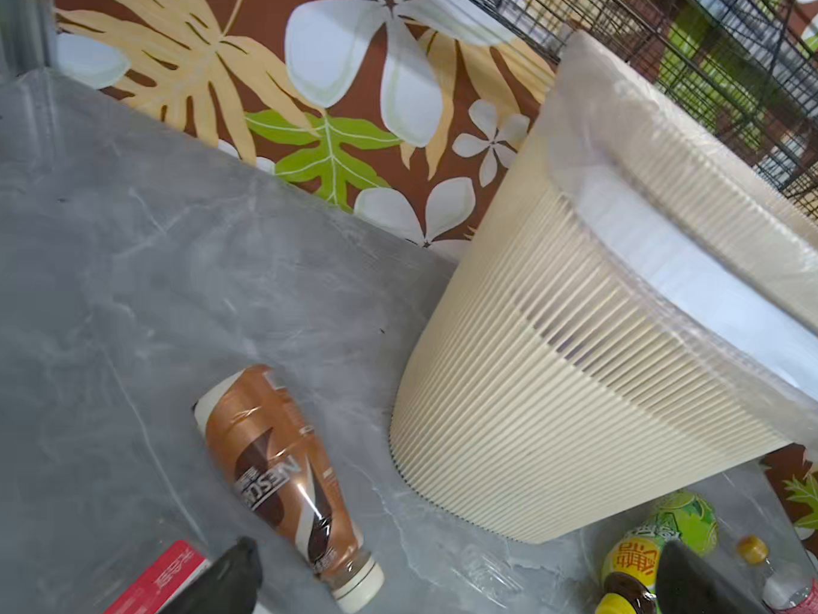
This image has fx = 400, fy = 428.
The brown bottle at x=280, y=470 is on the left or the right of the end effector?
left
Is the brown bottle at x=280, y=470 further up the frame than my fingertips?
yes
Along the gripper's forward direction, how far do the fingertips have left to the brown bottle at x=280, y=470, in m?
0.126
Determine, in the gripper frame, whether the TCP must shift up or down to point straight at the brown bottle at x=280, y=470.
down
